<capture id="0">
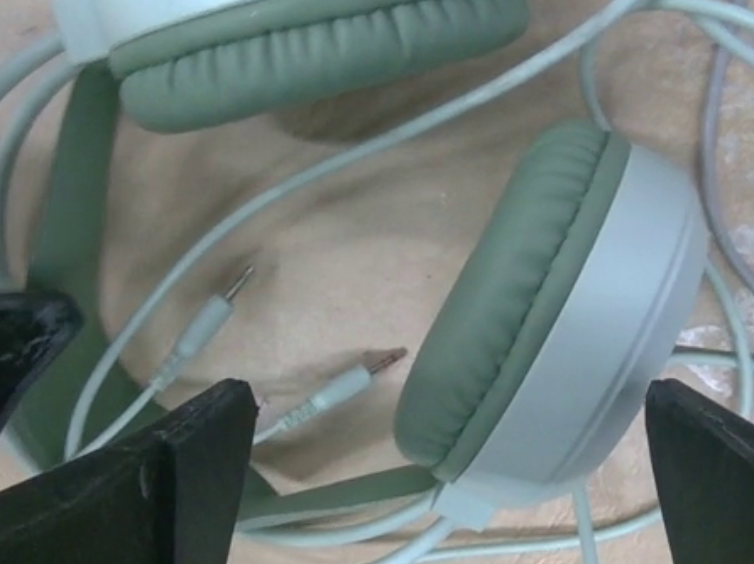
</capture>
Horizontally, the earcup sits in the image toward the right.
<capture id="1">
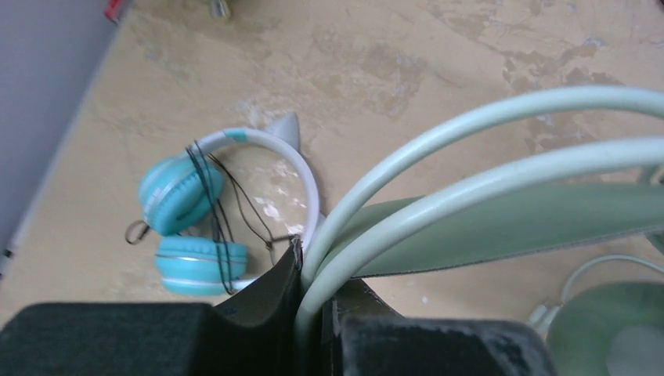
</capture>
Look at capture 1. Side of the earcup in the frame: left.
